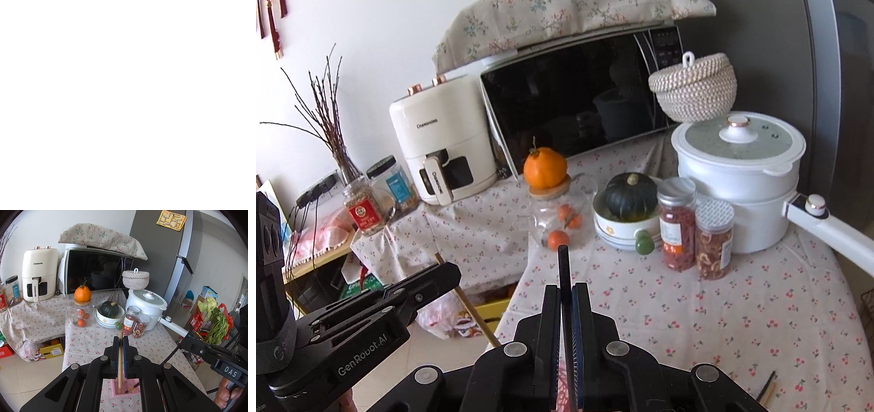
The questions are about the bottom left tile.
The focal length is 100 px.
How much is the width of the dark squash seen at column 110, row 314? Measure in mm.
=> 97 mm
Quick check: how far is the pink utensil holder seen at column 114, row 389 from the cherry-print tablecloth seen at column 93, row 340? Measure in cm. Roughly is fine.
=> 27 cm
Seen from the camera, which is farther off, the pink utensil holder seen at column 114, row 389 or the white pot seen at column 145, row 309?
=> the white pot
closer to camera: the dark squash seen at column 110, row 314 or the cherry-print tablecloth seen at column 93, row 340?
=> the cherry-print tablecloth
